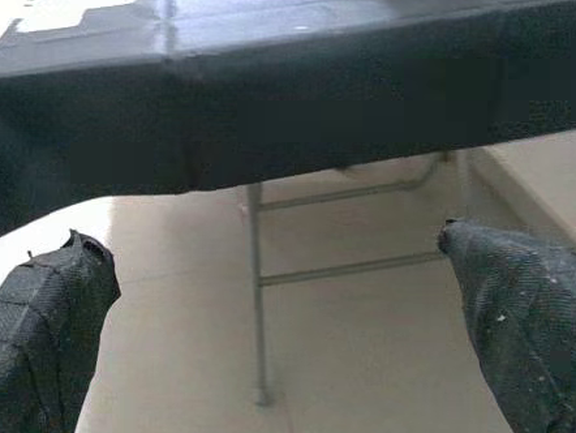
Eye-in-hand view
Question: i need the depth for the point at (529,16)
(Unit: inches) Roughly is fine. Leave out the unit.
Answer: 15

Question: Let me know the depth of the point at (37,399). (Unit: inches) Roughly is fine. Leave out the unit.
Answer: 3

Question: Measure how much further back the point at (209,65) is relative to the point at (71,269). (Unit: inches) Roughly is fine. Leave out the unit.
Answer: 12

Question: How distant is the point at (71,269) from the point at (265,410) (inches)? Roughly is fine. Leave out the unit.
Answer: 35

Question: Tell me the distance from the viewpoint to the point at (448,241). (Unit: inches) Roughly is fine. Leave out the unit.
Answer: 4

